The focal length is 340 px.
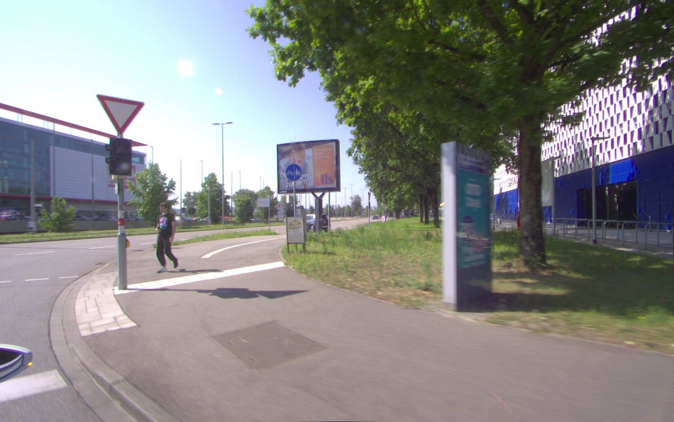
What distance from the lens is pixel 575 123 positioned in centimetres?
708

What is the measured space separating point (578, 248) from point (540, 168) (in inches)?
235

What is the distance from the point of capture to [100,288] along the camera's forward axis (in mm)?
7396

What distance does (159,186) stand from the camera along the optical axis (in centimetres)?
5532

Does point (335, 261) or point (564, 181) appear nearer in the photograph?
point (335, 261)

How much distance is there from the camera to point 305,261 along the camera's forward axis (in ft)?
32.4

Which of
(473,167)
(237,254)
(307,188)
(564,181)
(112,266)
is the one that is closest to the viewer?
(473,167)

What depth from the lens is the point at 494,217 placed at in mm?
6213

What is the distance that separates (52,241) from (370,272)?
67.2 feet

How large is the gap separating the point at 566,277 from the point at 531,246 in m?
1.08

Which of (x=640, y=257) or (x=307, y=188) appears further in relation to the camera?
(x=307, y=188)

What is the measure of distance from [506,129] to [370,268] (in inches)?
184

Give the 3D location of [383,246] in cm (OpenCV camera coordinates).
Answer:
(192, 117, 1431)

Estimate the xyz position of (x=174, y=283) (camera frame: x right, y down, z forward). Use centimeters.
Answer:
(-357, 139, 754)

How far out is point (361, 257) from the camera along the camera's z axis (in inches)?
442

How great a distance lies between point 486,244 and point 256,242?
1253cm

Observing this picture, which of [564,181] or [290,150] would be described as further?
[564,181]

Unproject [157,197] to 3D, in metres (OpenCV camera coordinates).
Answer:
(-28.52, -3.10, 54.48)

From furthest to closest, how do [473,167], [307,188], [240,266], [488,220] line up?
[307,188] → [240,266] → [488,220] → [473,167]

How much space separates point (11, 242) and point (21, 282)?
48.6 ft

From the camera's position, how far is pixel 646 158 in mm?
21220

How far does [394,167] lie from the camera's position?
36889mm

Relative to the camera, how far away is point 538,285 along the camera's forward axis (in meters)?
6.50
